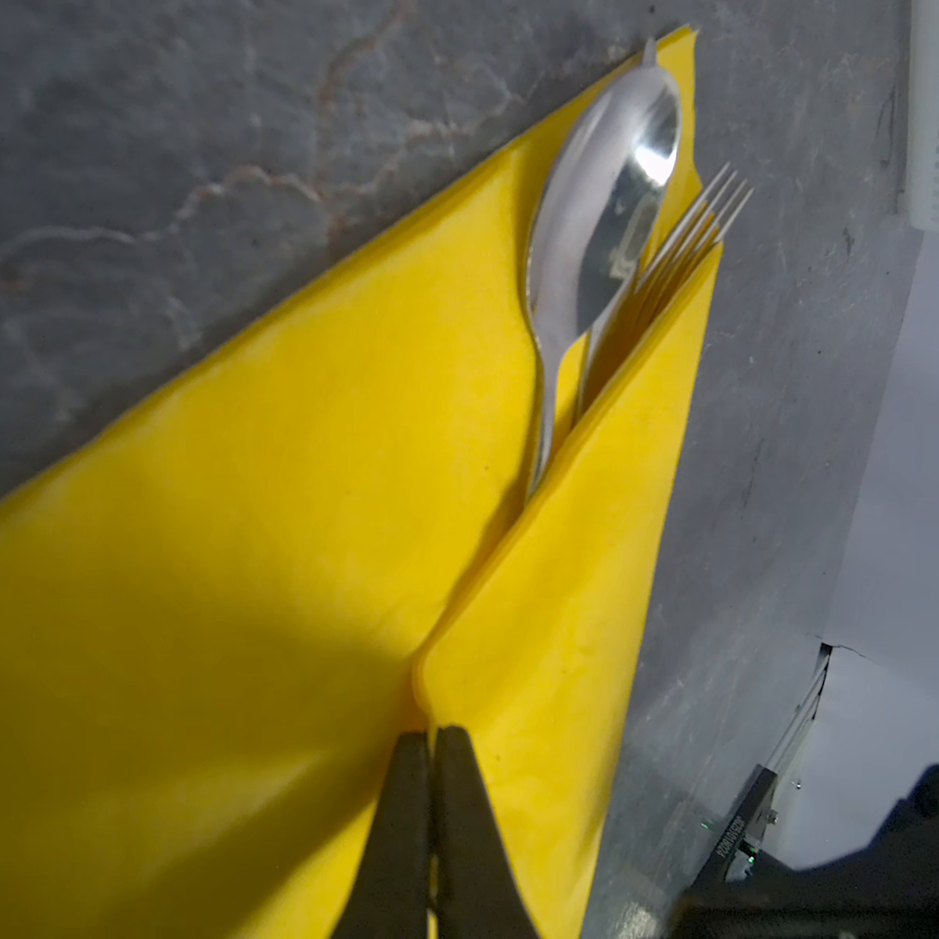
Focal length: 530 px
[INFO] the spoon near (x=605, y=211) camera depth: 9.1cm
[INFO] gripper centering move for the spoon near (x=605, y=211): 3.3cm right, 8.3cm up
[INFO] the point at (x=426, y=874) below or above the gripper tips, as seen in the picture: below
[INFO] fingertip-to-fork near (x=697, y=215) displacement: 7.5cm right, 8.0cm up, 9.0cm forward
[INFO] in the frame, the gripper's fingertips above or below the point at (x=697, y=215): below
